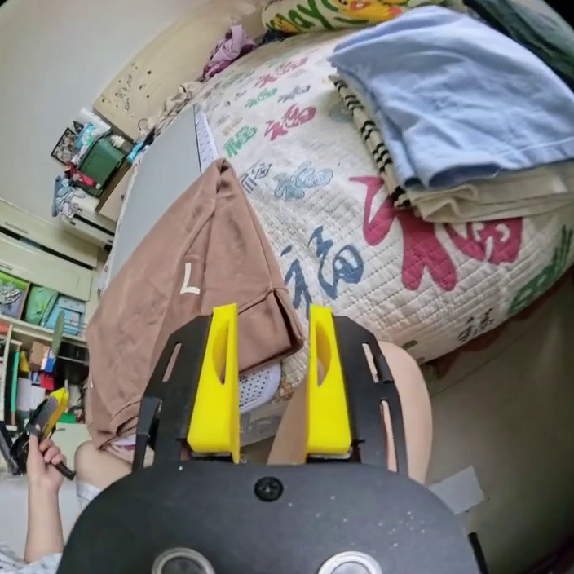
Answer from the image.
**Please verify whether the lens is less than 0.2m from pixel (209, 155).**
nope

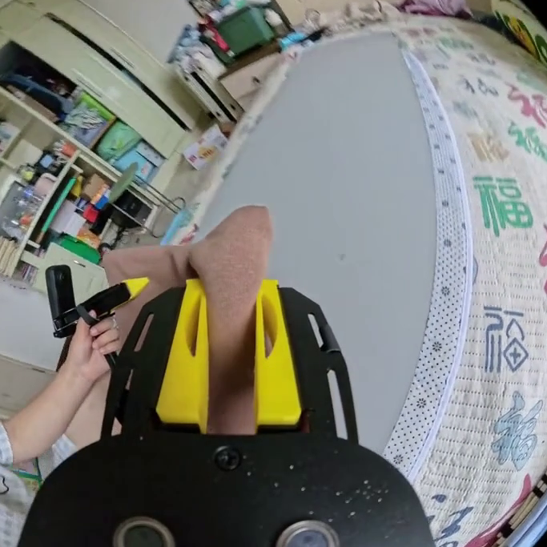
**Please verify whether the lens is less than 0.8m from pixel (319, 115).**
yep

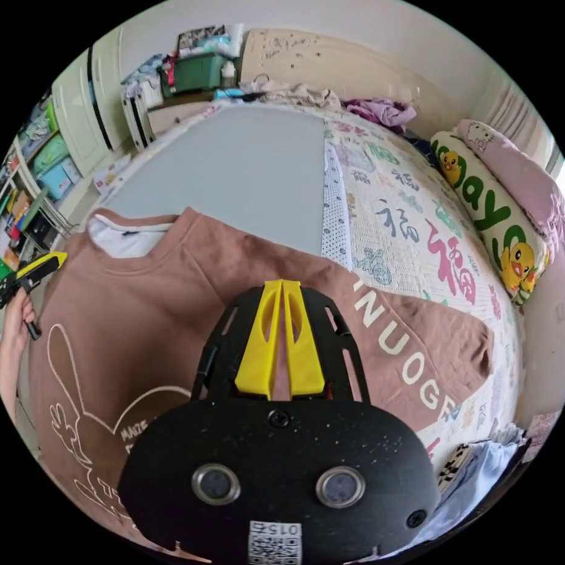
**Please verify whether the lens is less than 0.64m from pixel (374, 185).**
yep

